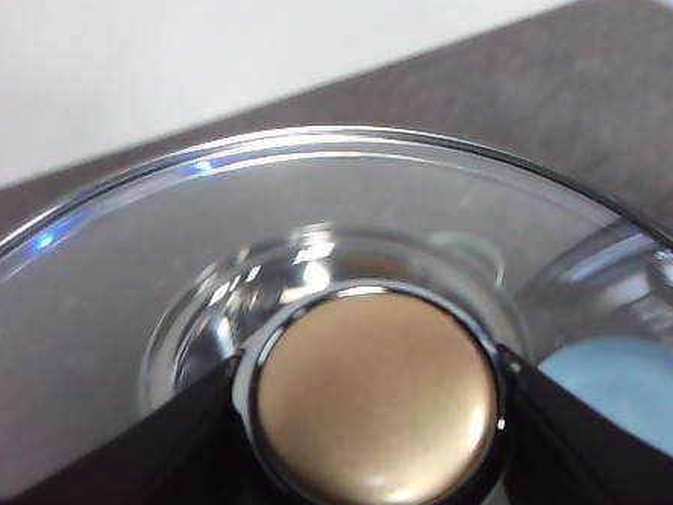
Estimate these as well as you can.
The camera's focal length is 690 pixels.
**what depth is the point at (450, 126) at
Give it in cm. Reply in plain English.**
From the lens, the point at (450, 126) is about 82.7 cm away.

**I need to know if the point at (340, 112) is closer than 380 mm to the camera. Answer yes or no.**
no

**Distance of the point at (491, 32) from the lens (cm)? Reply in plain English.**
From the lens, the point at (491, 32) is about 99.2 cm away.

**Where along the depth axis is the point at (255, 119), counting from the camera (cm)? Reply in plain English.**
From the lens, the point at (255, 119) is about 86.0 cm away.

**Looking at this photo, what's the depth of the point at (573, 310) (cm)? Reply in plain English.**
Looking through the camera, the point at (573, 310) is about 16.8 cm away.

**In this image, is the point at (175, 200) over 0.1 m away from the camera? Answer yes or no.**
yes

